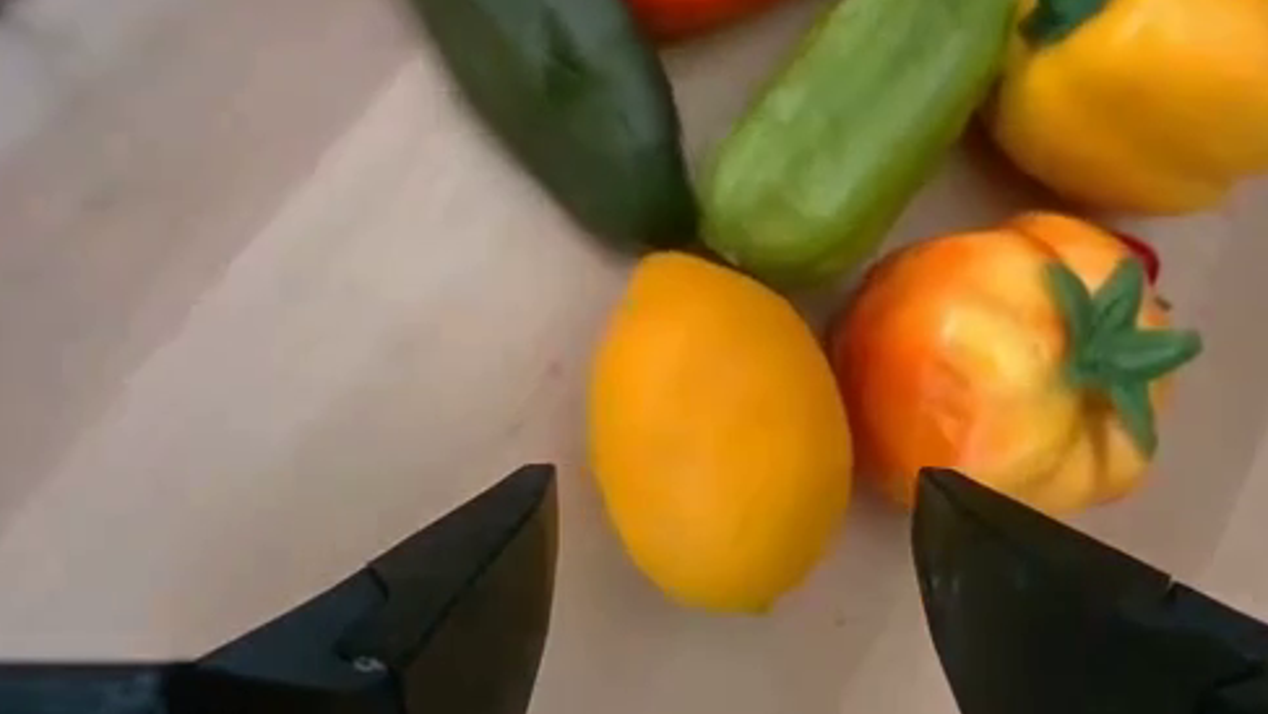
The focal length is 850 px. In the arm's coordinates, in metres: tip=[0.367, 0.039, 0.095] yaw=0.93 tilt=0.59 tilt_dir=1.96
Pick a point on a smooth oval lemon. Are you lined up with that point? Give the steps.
Smooth oval lemon: pixel (719, 428)
Going straight down, the gripper lands at: (538, 498)
Error right in the image ≈ 0.029 m
Error up in the image ≈ 0.014 m
Image right, in the arm's axes = (cos(yaw), sin(yaw)) = (cos(0.93), sin(0.93)) = (0.598, 0.802)
Image up, in the arm's axes = (-sin(yaw), cos(yaw)) = (-0.802, 0.598)
Move = error right × image right + error up × image up = 0.029 × (0.598, 0.802) + 0.014 × (-0.802, 0.598) = (0.006, 0.032) m
Target = tip + move = (0.367, 0.039) + (0.006, 0.032) = (0.373, 0.071) m
Length of the move = √(0.006² + 0.032²) = 0.033 m
Lined up (within 0.02 m)? 0.033 ≥ 0.02, so no
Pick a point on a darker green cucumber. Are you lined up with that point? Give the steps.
Darker green cucumber: pixel (537, 45)
Going straight down, the gripper lands at: (538, 498)
Error right in the image ≈ -0.008 m
Error up in the image ≈ 0.104 m
Image right, in the arm's axes = (cos(yaw), sin(yaw)) = (cos(0.93), sin(0.93)) = (0.598, 0.802)
Image up, in the arm's axes = (-sin(yaw), cos(yaw)) = (-0.802, 0.598)
Move = error right × image right + error up × image up = -0.008 × (0.598, 0.802) + 0.104 × (-0.802, 0.598) = (-0.088, 0.056) m
Target = tip + move = (0.367, 0.039) + (-0.088, 0.056) = (0.279, 0.095) m
Length of the move = √((-0.088)² + 0.056²) = 0.104 m
Lined up (within 0.02 m)? 0.104 ≥ 0.02, so no
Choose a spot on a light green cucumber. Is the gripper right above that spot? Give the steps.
Light green cucumber: pixel (860, 97)
Going straight down, the gripper lands at: (538, 498)
Error right in the image ≈ 0.067 m
Error up in the image ≈ 0.094 m
Image right, in the arm's axes = (cos(yaw), sin(yaw)) = (cos(0.93), sin(0.93)) = (0.598, 0.802)
Image up, in the arm's axes = (-sin(yaw), cos(yaw)) = (-0.802, 0.598)
Move = error right × image right + error up × image up = 0.067 × (0.598, 0.802) + 0.094 × (-0.802, 0.598) = (-0.035, 0.110) m
Target = tip + move = (0.367, 0.039) + (-0.035, 0.110) = (0.332, 0.149) m
Length of the move = √((-0.035)² + 0.110²) = 0.115 m
Lined up (within 0.02 m)? 0.115 ≥ 0.02, so no
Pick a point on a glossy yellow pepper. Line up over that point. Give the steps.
Glossy yellow pepper: pixel (1162, 45)
Going straight down, the gripper lands at: (538, 498)
Error right in the image ≈ 0.148 m
Error up in the image ≈ 0.113 m
Image right, in the arm's axes = (cos(yaw), sin(yaw)) = (cos(0.93), sin(0.93)) = (0.598, 0.802)
Image up, in the arm's axes = (-sin(yaw), cos(yaw)) = (-0.802, 0.598)
Move = error right × image right + error up × image up = 0.148 × (0.598, 0.802) + 0.113 × (-0.802, 0.598) = (-0.002, 0.186) m
Target = tip + move = (0.367, 0.039) + (-0.002, 0.186) = (0.365, 0.225) m
Length of the move = √((-0.002)² + 0.186²) = 0.186 m
Lined up to begin with (within 0.02 m)? 0.186 ≥ 0.02, so no
